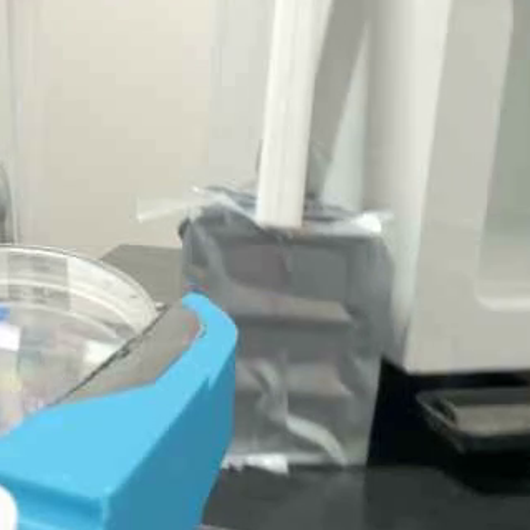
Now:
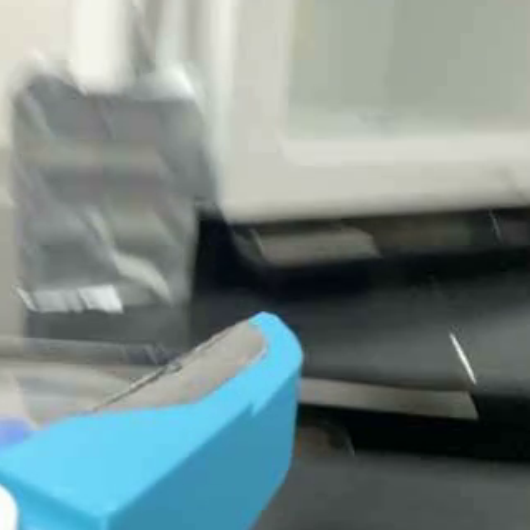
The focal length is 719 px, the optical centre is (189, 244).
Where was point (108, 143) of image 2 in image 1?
[286, 286]
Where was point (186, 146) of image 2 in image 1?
[374, 293]
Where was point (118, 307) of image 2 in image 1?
[282, 465]
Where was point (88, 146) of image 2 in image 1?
[264, 288]
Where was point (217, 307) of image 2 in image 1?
[402, 481]
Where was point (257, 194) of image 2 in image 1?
[448, 347]
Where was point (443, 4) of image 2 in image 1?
out of view
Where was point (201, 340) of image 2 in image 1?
out of view
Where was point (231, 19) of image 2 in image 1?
[430, 154]
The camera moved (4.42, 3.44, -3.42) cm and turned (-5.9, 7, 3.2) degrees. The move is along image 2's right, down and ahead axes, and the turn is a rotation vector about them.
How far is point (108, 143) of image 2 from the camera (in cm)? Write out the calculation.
Same point in image 1: (286, 286)
Lens distortion: small
With the camera's turn undone = (286, 286) rotated by (5.9, -7, -3.2) degrees = (198, 209)
Disparity in x = 198 − 108 = 90 px
Pixels from centre = 198 − 189 = 9 px
Depth = (focal length × move right − pixels from centre × move ahead) / disparity = (719 × 4.42 − 9 × (-3.42)) / 90 = (3177.98 − (-30.78)) / 90 = 3208.76 / 90 = 35.7 cm
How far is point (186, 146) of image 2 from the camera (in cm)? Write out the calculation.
Same point in image 1: (374, 293)
Lens distortion: small
With the camera's turn undone = (374, 293) rotated by (5.9, -7, -3.2) degrees = (283, 211)
Disparity in x = 283 − 186 = 97 px
Pixels from centre = 283 − 189 = 94 px
Depth = (focal length × move right − pixels from centre × move ahead) / disparity = (719 × 4.42 − 94 × (-3.42)) / 97 = (3177.98 − (-321.48)) / 97 = 3499.46 / 97 = 36.1 cm
